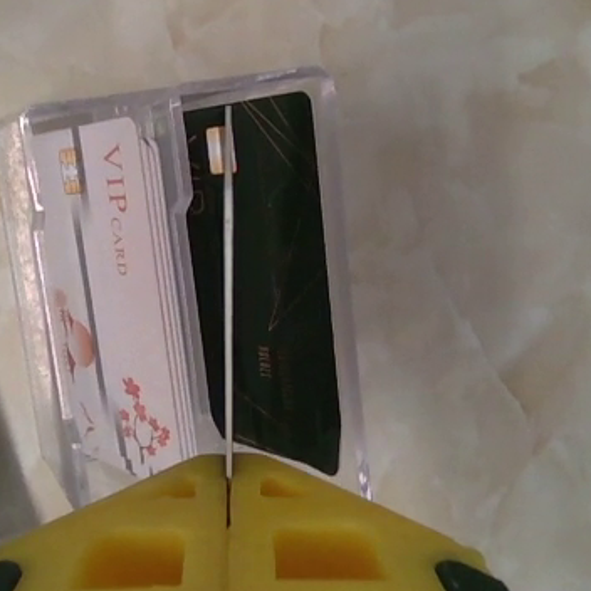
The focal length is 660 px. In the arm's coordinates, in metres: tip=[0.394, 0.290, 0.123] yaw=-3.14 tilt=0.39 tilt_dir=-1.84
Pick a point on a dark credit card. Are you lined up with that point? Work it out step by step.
Dark credit card: at (284, 338)
Spot straight below the gripper: (199, 374)
Gap right in the image ≈ 0.020 m
Gap up in the image ≈ 0.009 m
Image right, in the arm's axes = (cos(yaw), sin(yaw)) = (cos(-3.14), sin(-3.14)) = (-1.000, -0.002)
Image up, in the arm's axes = (-sin(yaw), cos(yaw)) = (0.002, -1.000)
Move = gap right * image right + gap up * image up = 0.020 * (-1.000, -0.002) + 0.009 * (0.002, -1.000) = (-0.020, -0.009) m
Goal = tip + move = (0.394, 0.290) + (-0.020, -0.009) = (0.374, 0.281) m
Distance to move = sqrt((-0.020)^2 + (-0.009)^2) = 0.022 m
Lined up (within 0.02 m)? 0.022 >= 0.02, so no
